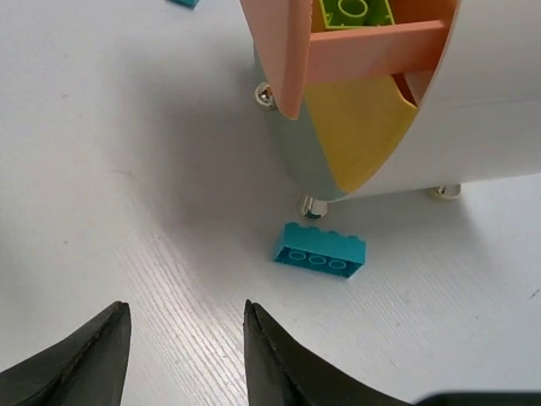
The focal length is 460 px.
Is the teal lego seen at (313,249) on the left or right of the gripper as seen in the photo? right
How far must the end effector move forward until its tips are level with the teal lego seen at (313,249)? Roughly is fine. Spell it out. fourteen centimetres
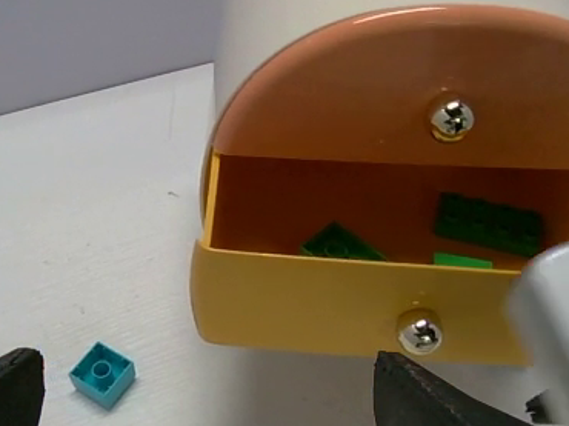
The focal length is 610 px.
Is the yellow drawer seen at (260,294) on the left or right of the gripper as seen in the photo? right
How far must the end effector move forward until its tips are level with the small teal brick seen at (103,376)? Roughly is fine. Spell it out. fourteen centimetres
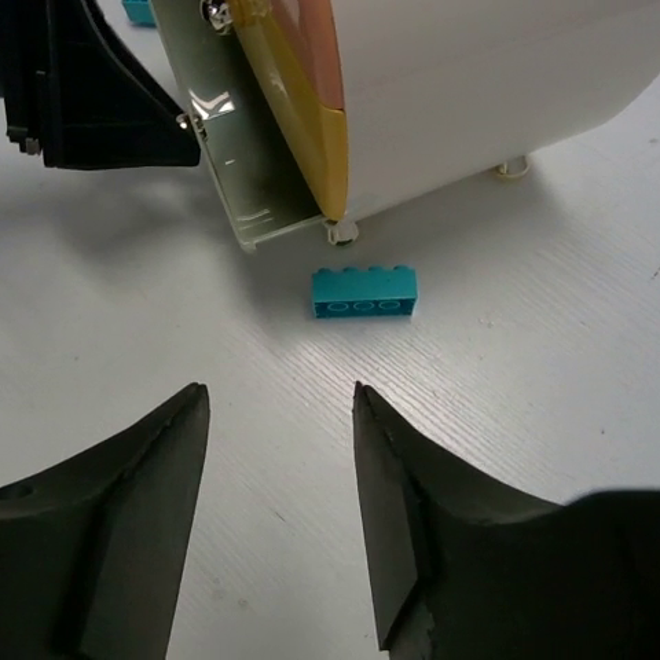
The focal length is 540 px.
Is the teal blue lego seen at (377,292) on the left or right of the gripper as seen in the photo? right
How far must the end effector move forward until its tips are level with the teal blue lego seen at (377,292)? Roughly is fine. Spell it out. fifteen centimetres
